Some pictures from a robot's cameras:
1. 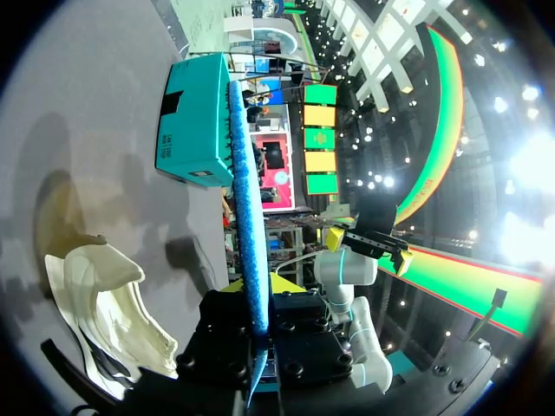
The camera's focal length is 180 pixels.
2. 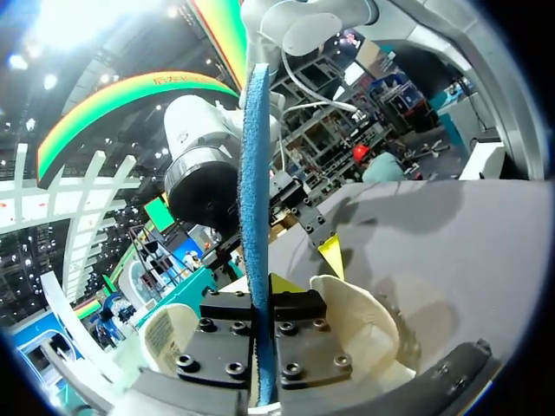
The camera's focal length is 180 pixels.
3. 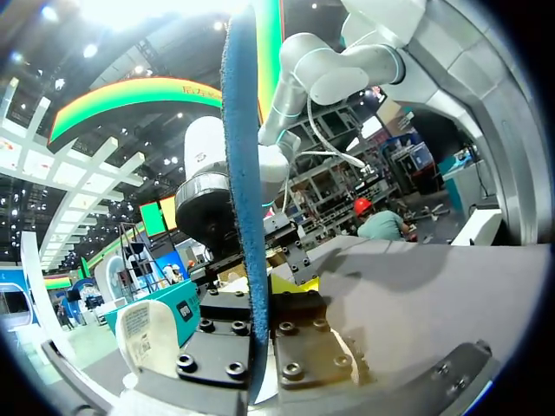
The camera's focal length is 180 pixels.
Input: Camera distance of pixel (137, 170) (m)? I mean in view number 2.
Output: Measured from the camera, pixel (137, 170) is 5.44m away.
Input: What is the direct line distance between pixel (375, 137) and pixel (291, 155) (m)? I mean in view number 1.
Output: Measured in 3D, the distance from pixel (375, 137) to pixel (291, 155) is 3.18m.
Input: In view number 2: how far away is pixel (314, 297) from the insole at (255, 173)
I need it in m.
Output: The actual distance between the insole at (255, 173) and pixel (314, 297) is close to 0.06m.
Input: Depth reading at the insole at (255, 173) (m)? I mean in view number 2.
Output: In camera coordinates, the insole at (255, 173) has a depth of 0.07m.
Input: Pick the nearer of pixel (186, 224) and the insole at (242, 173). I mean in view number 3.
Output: Pixel (186, 224) and the insole at (242, 173) differ in depth, and the closer of them is the insole at (242, 173).
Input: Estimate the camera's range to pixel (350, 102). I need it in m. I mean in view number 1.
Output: Seen from the camera, pixel (350, 102) lies at a depth of 5.83m.
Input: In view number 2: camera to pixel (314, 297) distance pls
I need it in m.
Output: From where the picture was taken, pixel (314, 297) is about 0.08m away.
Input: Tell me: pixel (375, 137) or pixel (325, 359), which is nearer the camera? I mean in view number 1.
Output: Comparing pixel (375, 137) with pixel (325, 359), the nearer to the camera is pixel (325, 359).
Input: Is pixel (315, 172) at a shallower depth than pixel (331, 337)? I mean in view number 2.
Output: No
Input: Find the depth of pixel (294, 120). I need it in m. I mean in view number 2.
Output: The distance from the camera to pixel (294, 120) is 2.37m.
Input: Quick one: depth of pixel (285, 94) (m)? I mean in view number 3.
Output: Looking through the camera, pixel (285, 94) is about 0.43m away.
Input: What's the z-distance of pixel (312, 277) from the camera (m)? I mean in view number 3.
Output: The camera depth at pixel (312, 277) is 0.15m.
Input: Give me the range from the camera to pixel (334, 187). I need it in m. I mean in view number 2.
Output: Measured from the camera, pixel (334, 187) is 2.27m away.
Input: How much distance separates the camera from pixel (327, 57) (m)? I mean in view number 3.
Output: The range from the camera to pixel (327, 57) is 0.27m.
